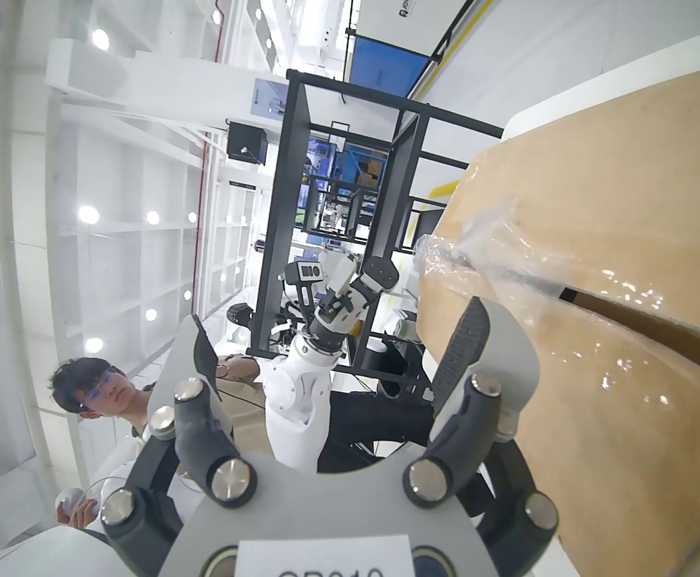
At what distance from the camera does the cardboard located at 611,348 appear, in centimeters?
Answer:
12.3 cm
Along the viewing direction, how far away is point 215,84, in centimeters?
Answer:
318.8 cm
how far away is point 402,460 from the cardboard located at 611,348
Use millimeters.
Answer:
133 mm
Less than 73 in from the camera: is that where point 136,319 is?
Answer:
No
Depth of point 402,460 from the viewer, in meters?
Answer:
0.063 m
